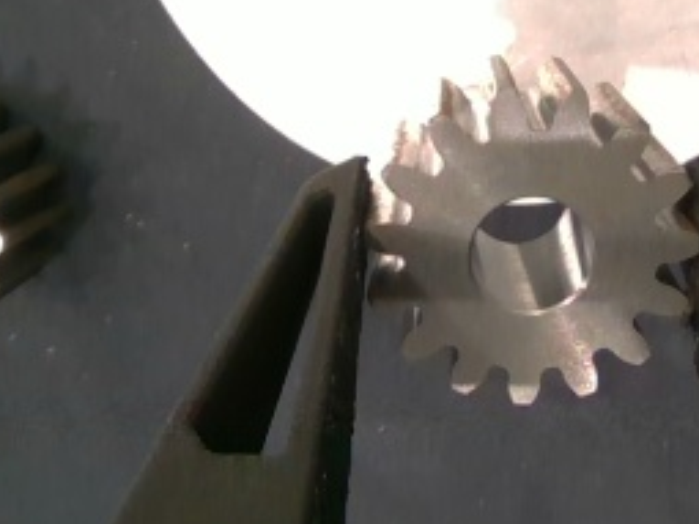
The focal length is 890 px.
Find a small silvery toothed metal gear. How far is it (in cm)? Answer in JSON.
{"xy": [560, 289], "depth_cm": 11.3}
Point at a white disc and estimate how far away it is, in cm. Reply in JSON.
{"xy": [694, 4], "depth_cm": 15.4}
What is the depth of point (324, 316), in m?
0.091
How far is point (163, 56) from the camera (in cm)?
16.7
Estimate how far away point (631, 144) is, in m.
0.105
